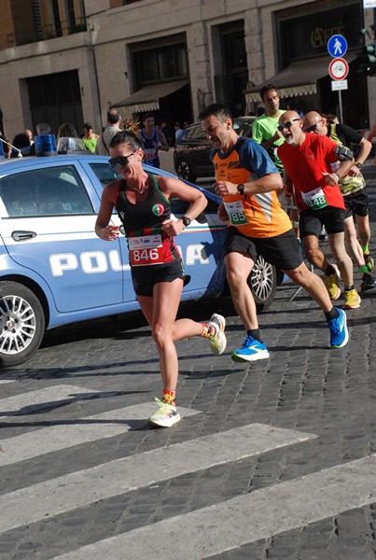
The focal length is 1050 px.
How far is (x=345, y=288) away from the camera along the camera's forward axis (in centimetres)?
959

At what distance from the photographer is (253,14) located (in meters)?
35.1

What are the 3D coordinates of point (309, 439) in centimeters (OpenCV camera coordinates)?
(66, 87, 575)

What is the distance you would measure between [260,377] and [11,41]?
4350 cm

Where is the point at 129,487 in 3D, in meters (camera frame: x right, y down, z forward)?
(-0.29, 1.02, 5.17)

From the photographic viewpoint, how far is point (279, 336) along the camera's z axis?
8.82m

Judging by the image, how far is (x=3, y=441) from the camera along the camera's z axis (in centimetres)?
629

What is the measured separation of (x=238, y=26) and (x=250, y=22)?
1279 mm

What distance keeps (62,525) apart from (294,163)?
5.05 meters

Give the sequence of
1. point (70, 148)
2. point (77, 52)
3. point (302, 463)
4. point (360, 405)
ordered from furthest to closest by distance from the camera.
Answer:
point (77, 52) > point (70, 148) > point (360, 405) > point (302, 463)

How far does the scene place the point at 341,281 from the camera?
36.9ft

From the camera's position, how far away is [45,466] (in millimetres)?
5715

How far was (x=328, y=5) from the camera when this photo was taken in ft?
109

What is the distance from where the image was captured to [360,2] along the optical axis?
31.7 metres

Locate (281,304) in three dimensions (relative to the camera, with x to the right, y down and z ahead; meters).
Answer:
(0.92, 0.24, 10.37)

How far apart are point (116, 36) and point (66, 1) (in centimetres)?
542

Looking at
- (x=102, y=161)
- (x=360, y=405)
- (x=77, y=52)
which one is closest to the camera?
(x=360, y=405)

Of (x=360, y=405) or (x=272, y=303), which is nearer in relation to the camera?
(x=360, y=405)

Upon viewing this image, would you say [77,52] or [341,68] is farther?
[77,52]

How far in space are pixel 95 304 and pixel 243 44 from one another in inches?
1149

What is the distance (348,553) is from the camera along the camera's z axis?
412cm

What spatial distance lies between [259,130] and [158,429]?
17.1 ft
